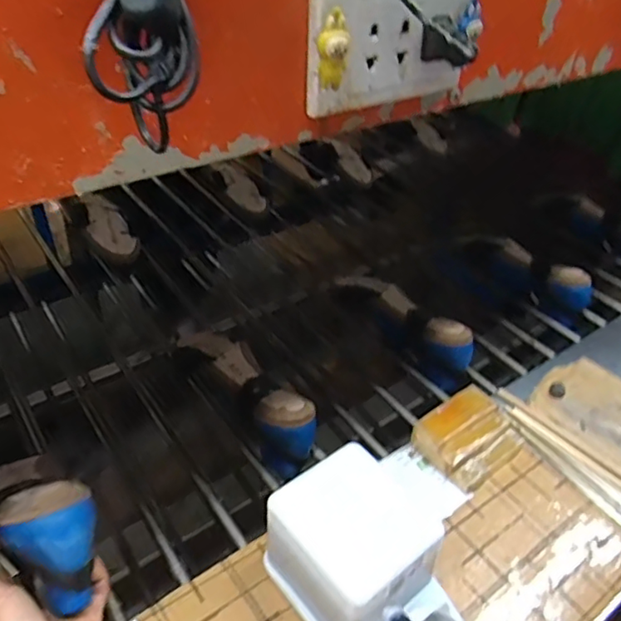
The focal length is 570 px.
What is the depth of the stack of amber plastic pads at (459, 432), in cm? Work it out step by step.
Edges: (425, 460), (495, 400)
Actual size across the view ≈ 9.9 cm
Size in the image = √((495 − 425)² + (460 − 400)²) = 92 px
Depth = focal length × actual size ÷ size in the image = 570 × 9.9 ÷ 92 = 61.3 cm
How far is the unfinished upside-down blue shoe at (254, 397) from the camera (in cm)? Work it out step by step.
Edges: (184, 324), (296, 476)
Actual size across the view ≈ 23.0 cm
Size in the image = √((296 − 184)² + (476 − 324)²) = 189 px
Depth = focal length × actual size ÷ size in the image = 570 × 23.0 ÷ 189 = 69.4 cm
